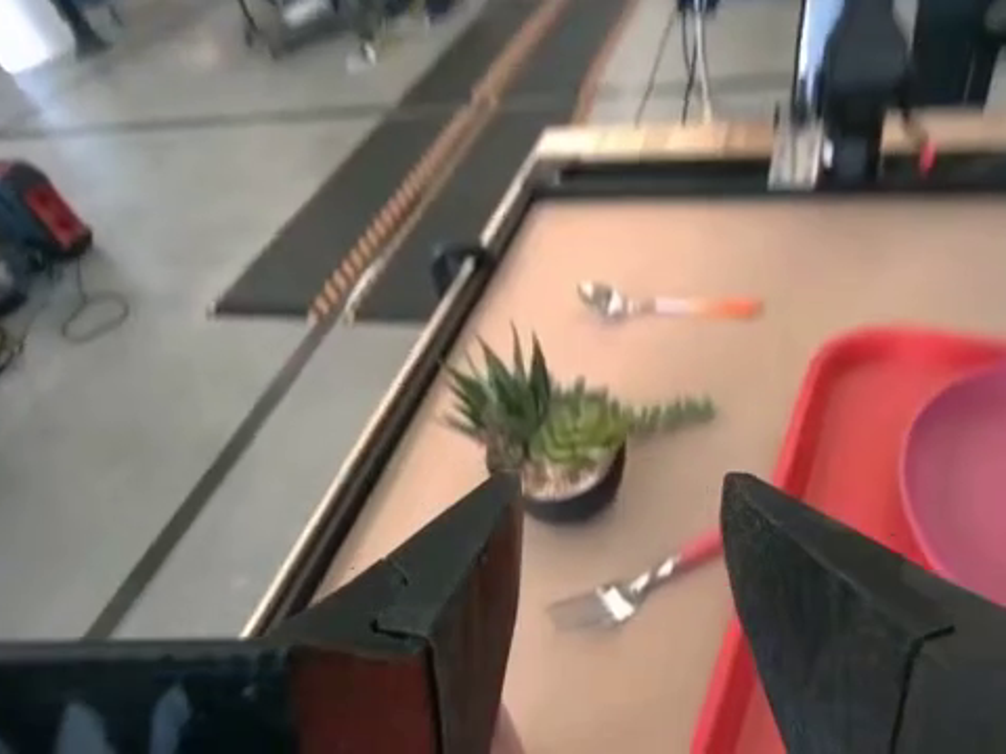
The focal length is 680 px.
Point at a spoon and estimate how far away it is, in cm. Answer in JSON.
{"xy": [661, 304], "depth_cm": 67.2}
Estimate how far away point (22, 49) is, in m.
4.92
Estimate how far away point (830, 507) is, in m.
0.48
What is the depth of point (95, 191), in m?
3.42
